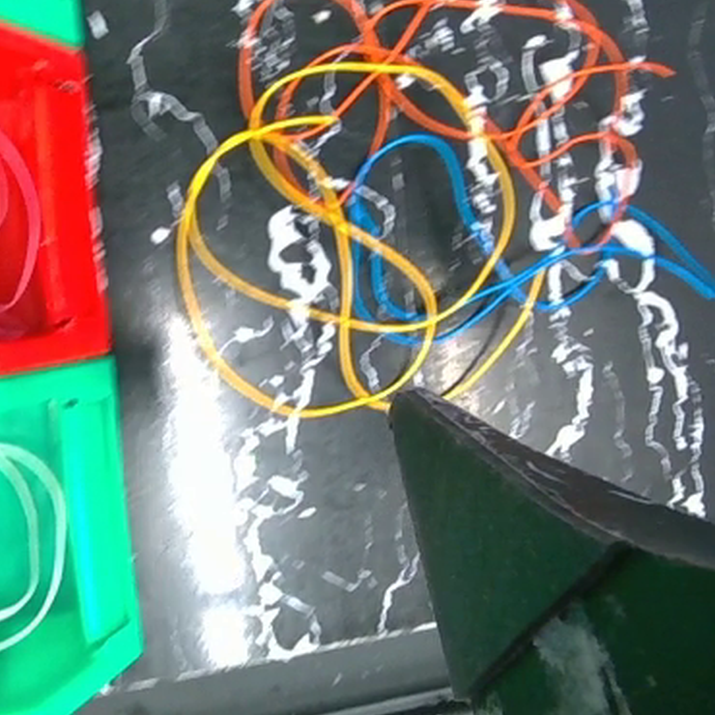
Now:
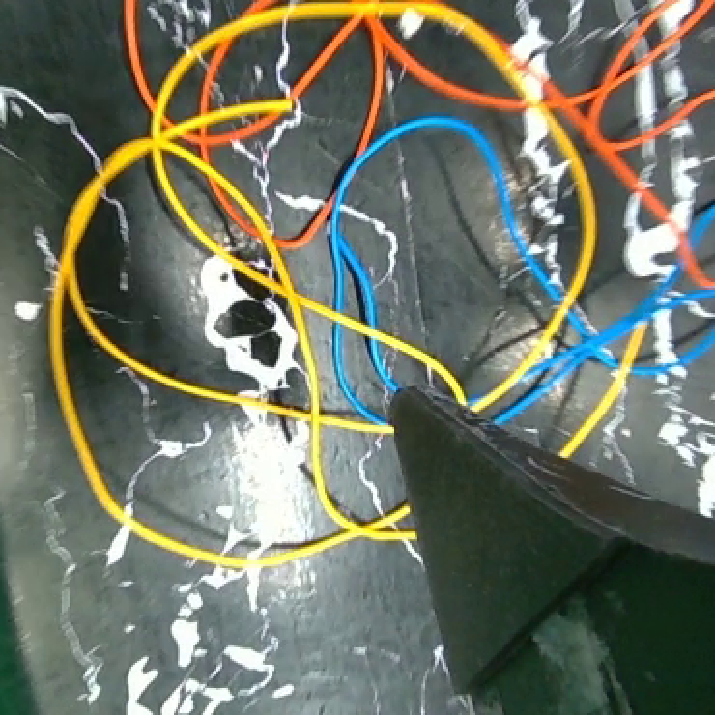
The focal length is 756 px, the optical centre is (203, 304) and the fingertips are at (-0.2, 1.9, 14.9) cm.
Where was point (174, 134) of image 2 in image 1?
[263, 131]
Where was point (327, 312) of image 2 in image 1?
[350, 252]
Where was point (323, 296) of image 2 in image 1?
[347, 242]
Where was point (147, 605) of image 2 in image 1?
[223, 441]
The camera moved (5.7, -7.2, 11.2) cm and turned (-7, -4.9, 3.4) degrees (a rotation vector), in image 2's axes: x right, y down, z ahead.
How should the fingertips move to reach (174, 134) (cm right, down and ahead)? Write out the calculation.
Match in image 1: (263, 131)
Lens distortion: small
With the camera's turn undone = (263, 131) rotated by (7, 4.9, -3.4) degrees = (318, 23)
Disparity in x = 318 − 174 = 144 px
Pixels from centre = 318 − 203 = 115 px
Depth = (focal length × move right − pixels from centre × move ahead) ÷ disparity = (756 × 5.7 − 115 × 11.2) ÷ 144 = (4309.2 − 1288) ÷ 144 = 3021.2 ÷ 144 = 21.0 cm
Right of the camera = (x − centre x) × depth ÷ focal length = (174 − 203) × 21.0 ÷ 756 = -0.8 cm
Down from the camera = (y − centre y) × depth ÷ focal length = (134 − 304) × 21.0 ÷ 756 = -4.7 cm
Offset = (right, down, depth) − fingertips = (-0.8, -4.7, 21.0) − (-0.2, 1.9, 14.9) = (-0.6, -6.6, 6.1) cm
Between the fingers? no
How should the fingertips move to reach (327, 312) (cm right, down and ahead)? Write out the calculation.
Match in image 1: (350, 252)
Lens distortion: small
With the camera's turn undone = (350, 252) rotated by (7, 4.9, -3.4) degrees = (415, 145)
Disparity in y = 145 − 312 = -167 px
Pixels from centre = 145 − 304 = -159 px
Depth = (focal length × move down − pixels from centre × move ahead) ÷ disparity = (756 × (-7.2) − (-159) × 11.2) ÷ (-167) = (-5443.2 − (-1780.8)) ÷ (-167) = -3662.4 ÷ (-167) = 21.9 cm
Right of the camera = (x − centre x) × depth ÷ focal length = (327 − 203) × 21.9 ÷ 756 = 3.6 cm
Down from the camera = (y − centre y) × depth ÷ focal length = (312 − 304) × 21.9 ÷ 756 = 0.2 cm
Offset = (right, down, depth) − fingertips = (3.6, 0.2, 21.9) − (-0.2, 1.9, 14.9) = (3.8, -1.7, 7.0) cm
Between the fingers? no
